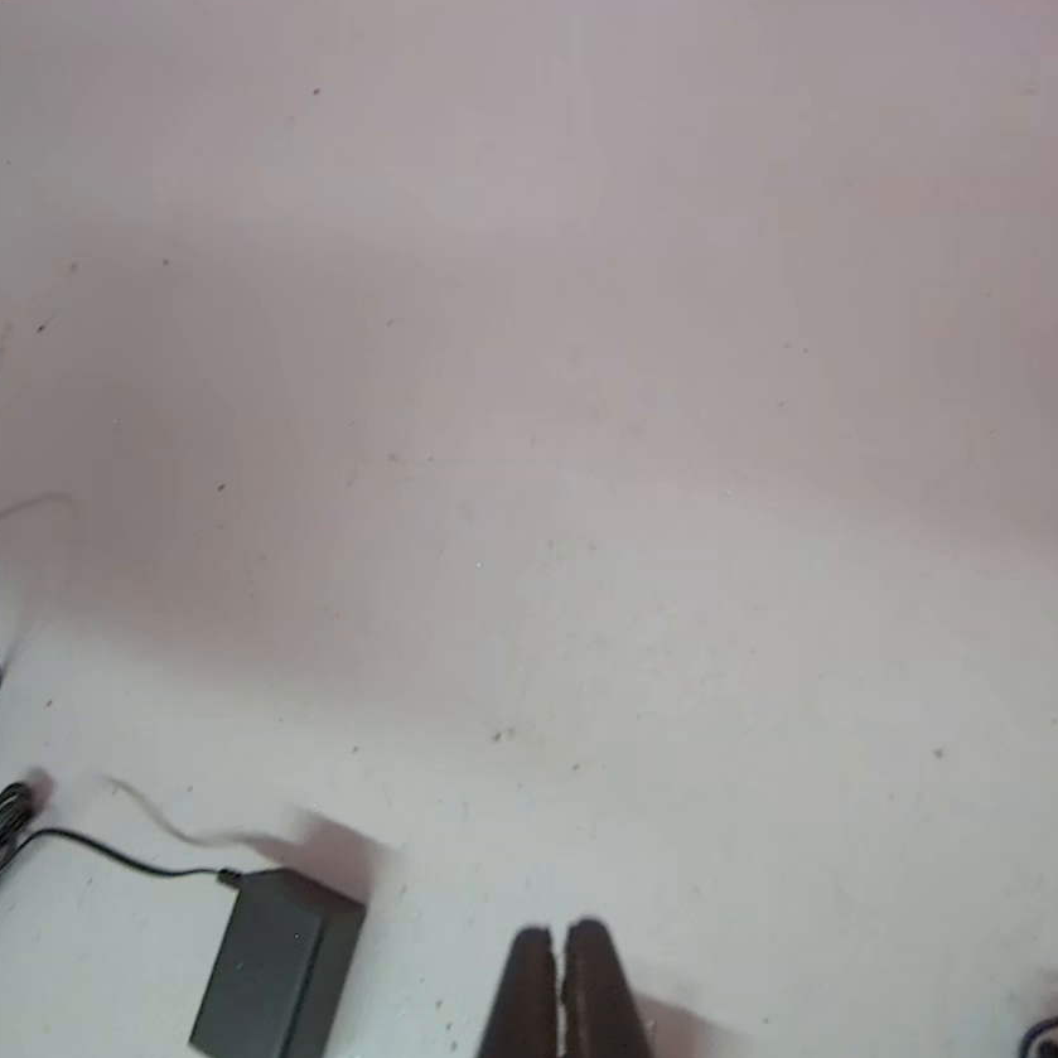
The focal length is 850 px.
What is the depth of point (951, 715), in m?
0.24
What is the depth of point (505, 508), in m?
0.30
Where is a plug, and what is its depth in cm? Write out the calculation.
Pixel: (289, 938)
Edge pixels: (210, 980), (332, 1018)
Size in pixels = sqrt((332 - 210)^2 + (1018 - 980)^2) = 128 px
True size: about 3.9 cm
Distance from the camera = focal length * true size / size in pixels = 850 * 3.9 / 128 = 25.9 cm
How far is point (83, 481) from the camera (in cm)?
38.1
